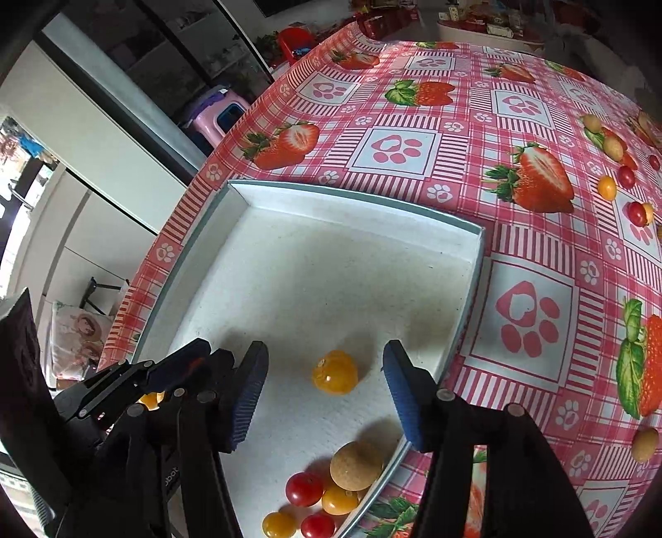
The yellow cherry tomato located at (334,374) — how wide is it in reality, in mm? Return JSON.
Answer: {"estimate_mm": 23}
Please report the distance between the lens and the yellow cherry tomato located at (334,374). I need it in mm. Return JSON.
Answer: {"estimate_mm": 127}
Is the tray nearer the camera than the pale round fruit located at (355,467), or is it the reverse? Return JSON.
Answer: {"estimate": "pale round fruit"}
